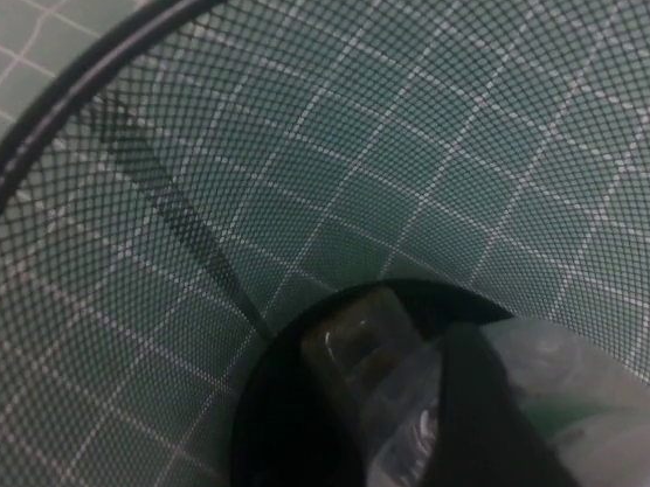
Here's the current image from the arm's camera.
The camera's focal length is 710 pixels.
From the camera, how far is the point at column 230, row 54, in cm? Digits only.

52.6

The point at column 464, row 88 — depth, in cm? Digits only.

50.8

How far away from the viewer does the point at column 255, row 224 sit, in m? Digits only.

0.480

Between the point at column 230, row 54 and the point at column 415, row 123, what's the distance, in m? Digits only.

0.145

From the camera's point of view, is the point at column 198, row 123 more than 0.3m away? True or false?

True.

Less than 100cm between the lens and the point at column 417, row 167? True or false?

True.

